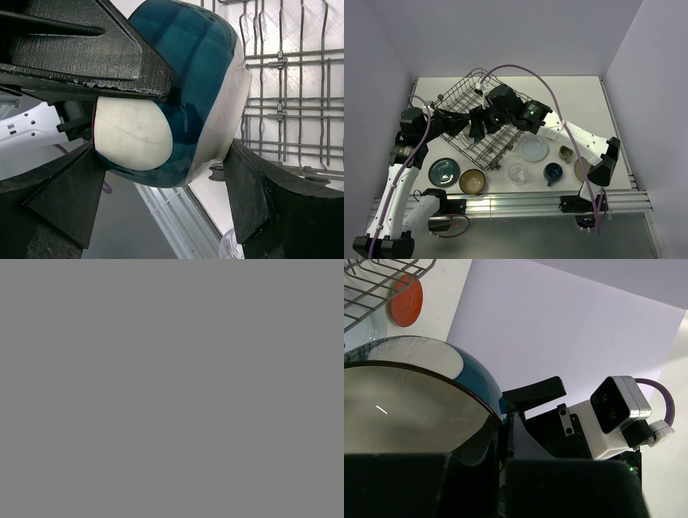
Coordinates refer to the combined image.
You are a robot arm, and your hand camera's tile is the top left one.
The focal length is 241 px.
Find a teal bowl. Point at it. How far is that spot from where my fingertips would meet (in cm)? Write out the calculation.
Where the fingertips would meet: pixel (164, 140), depth ≈ 14.9 cm
Teal bowl: pixel (198, 57), depth ≈ 10.3 cm
Ahead = object depth - fingertip depth = 10.3 - 14.9 = -4.6 cm
Right of the fingertips ≈ 1.6 cm
Down from the fingertips ≈ -4.1 cm
Straight-line distance = √(ahead² + right² + down²) = √((-4.6)² + 1.6² + (-4.1)²) = 6.4 cm
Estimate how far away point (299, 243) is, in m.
0.061
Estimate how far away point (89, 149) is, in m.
0.116
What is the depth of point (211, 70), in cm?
10.3
